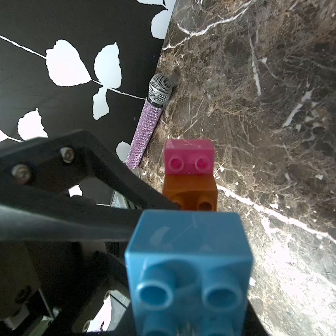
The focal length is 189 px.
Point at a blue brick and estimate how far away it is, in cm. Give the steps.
Location: (188, 261)
Edges: (127, 273), (251, 273)
Apparent size = 251 − 127 = 124 px
Real size ≈ 3.2 cm
Depth = focal length × real size ÷ apparent size = 189 × 3.2 ÷ 124 = 4.9 cm
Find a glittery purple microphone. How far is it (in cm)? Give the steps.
Location: (150, 116)
Edges: (136, 167), (164, 75)
Apparent size = √((164 − 136)² + (167 − 75)²) = 96 px
Real size ≈ 22.6 cm
Depth = focal length × real size ÷ apparent size = 189 × 22.6 ÷ 96 = 44.5 cm
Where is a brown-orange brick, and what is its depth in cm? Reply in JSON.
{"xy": [191, 191], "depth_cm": 10.6}
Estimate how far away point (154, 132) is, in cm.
46.7
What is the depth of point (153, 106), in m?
0.417
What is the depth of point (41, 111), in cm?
48.3
